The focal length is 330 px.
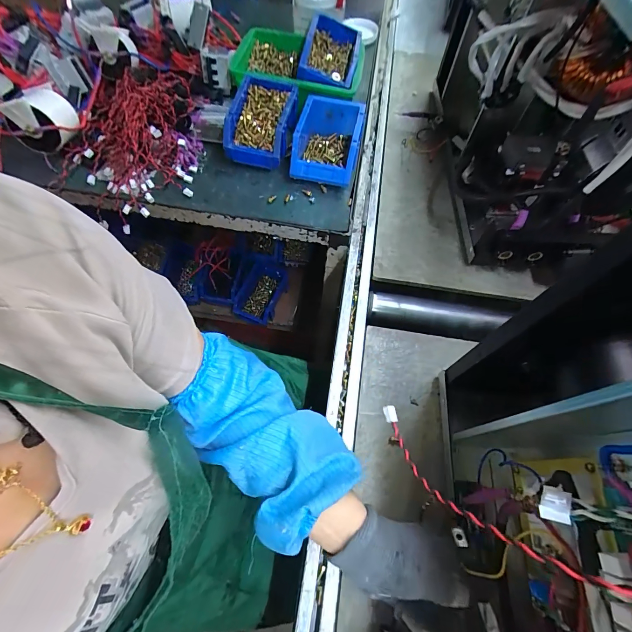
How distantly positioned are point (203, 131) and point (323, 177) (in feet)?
0.832

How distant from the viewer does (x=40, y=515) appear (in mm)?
177

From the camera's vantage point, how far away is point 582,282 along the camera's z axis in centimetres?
21.4

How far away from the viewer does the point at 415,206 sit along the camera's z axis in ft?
2.061

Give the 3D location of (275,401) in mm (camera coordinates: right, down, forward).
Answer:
(-41, 87, 331)

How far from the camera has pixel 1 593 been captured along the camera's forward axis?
16.4 cm

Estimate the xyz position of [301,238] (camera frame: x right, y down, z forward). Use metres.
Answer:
(-0.025, -0.135, 0.570)

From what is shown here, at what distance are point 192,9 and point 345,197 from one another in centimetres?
50.0

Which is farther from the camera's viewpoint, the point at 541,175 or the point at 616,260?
the point at 541,175

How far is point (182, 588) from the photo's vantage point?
0.393m

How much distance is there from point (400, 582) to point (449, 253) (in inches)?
18.50

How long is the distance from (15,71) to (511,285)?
2.978ft

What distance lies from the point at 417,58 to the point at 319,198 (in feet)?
2.106

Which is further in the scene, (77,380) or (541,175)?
(541,175)

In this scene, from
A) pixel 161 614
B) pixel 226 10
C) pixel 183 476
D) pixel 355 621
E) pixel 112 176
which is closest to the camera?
pixel 183 476

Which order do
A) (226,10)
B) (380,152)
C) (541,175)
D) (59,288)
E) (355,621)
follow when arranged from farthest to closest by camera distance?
1. (226,10)
2. (380,152)
3. (541,175)
4. (355,621)
5. (59,288)

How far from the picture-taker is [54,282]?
0.179m

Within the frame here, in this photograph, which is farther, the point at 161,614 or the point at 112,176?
the point at 112,176

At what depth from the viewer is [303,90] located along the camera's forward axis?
23.36 inches

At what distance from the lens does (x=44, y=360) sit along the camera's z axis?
17.5 cm

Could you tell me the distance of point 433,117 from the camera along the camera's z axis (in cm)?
70.2

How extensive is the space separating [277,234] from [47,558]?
0.485 meters

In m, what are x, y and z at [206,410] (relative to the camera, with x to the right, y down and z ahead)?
(-0.097, 0.084, 0.288)
